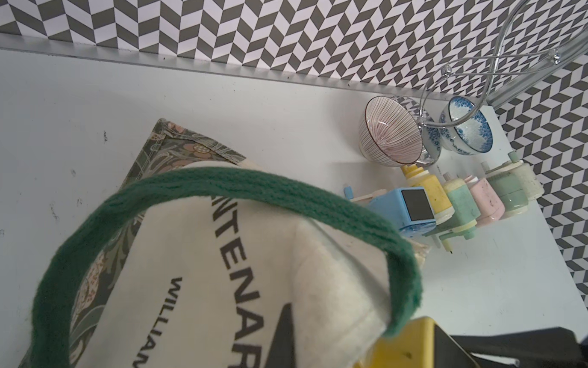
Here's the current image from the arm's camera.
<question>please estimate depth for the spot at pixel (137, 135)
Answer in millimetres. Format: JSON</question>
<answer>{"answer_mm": 350}</answer>
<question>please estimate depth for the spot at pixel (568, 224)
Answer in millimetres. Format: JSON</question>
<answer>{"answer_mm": 820}</answer>
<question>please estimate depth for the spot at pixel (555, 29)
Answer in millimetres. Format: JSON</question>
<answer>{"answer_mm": 702}</answer>
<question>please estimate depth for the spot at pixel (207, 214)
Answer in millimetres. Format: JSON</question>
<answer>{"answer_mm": 120}</answer>
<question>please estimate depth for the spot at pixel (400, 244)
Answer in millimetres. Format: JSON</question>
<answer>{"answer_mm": 86}</answer>
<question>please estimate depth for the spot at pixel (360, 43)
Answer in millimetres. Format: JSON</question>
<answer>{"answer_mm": 529}</answer>
